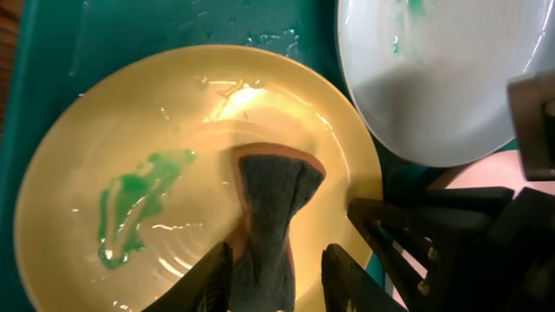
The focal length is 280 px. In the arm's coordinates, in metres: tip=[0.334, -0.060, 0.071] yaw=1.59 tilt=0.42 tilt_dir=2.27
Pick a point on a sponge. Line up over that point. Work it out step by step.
Sponge: at (270, 204)
Where the gripper would land: (243, 203)
Offset right in the picture ≈ 0.012 m
Offset up in the picture ≈ 0.001 m
Picture right, in the arm's axes = (cos(yaw), sin(yaw)) = (cos(1.59), sin(1.59)) = (-0.019, 1.000)
Picture up, in the arm's axes = (-sin(yaw), cos(yaw)) = (-1.000, -0.019)
Move = offset right × picture right + offset up × picture up = 0.012 × (-0.019, 1.000) + 0.001 × (-1.000, -0.019) = (-0.001, 0.012) m
Goal = tip + move = (0.334, -0.060) + (-0.001, 0.012) = (0.333, -0.048) m
Length of the move = √((-0.001)² + 0.012²) = 0.012 m
Lined up before moving (within 0.02 m)? 0.012 < 0.02, so yes
